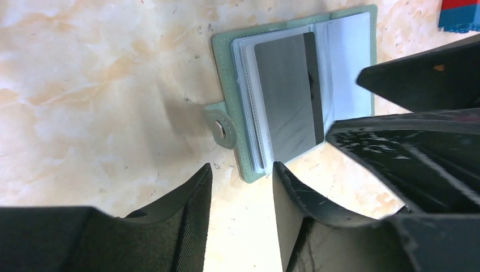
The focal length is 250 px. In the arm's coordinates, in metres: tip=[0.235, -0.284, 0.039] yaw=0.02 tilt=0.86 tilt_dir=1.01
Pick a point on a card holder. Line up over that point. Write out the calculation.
Card holder: at (232, 122)
Spot straight below the gripper: (225, 158)
Error right in the picture ≈ -0.005 m, ignoring height (the point only appears right of the landing spot because of the viewpoint)
Error up in the picture ≈ 0.028 m
Picture right, in the arm's axes = (cos(yaw), sin(yaw)) = (cos(0.02), sin(0.02)) = (1.000, 0.020)
Picture up, in the arm's axes = (-sin(yaw), cos(yaw)) = (-0.020, 1.000)
Move = error right × picture right + error up × picture up = -0.005 × (1.000, 0.020) + 0.028 × (-0.020, 1.000) = (-0.006, 0.028) m
Target = tip + move = (0.235, -0.284) + (-0.006, 0.028) = (0.229, -0.256) m
Distance to move = √((-0.006)² + 0.028²) = 0.029 m
Lined up before the move (within 0.02 m)? 0.029 ≥ 0.02, so no
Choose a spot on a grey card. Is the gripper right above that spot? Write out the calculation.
Grey card: at (281, 56)
Spot straight below the gripper: (225, 158)
Error right in the picture ≈ 0.035 m
Error up in the picture ≈ 0.069 m
Picture right, in the arm's axes = (cos(yaw), sin(yaw)) = (cos(0.02), sin(0.02)) = (1.000, 0.020)
Picture up, in the arm's axes = (-sin(yaw), cos(yaw)) = (-0.020, 1.000)
Move = error right × picture right + error up × picture up = 0.035 × (1.000, 0.020) + 0.069 × (-0.020, 1.000) = (0.034, 0.070) m
Target = tip + move = (0.235, -0.284) + (0.034, 0.070) = (0.269, -0.214) m
Distance to move = √(0.034² + 0.070²) = 0.078 m
Lined up (within 0.02 m)? 0.078 ≥ 0.02, so no
